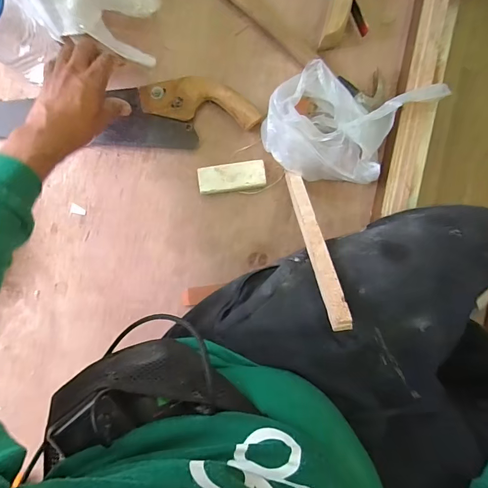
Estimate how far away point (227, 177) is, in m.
0.541
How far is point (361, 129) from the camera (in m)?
0.488
